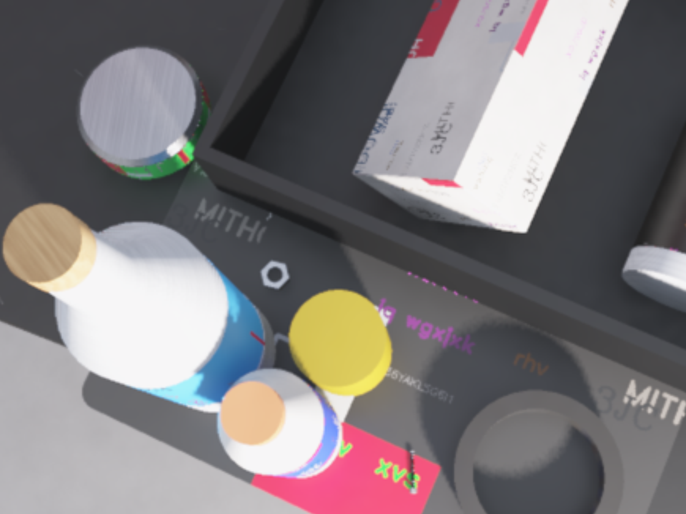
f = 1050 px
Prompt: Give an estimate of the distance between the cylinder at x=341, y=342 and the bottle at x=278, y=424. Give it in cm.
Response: 12.1 cm

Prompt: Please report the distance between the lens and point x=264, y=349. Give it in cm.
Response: 63.1 cm

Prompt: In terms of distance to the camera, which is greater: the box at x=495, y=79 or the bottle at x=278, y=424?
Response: the box

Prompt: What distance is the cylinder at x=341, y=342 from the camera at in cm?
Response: 61.0 cm

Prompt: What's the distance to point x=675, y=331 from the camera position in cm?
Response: 64.7 cm

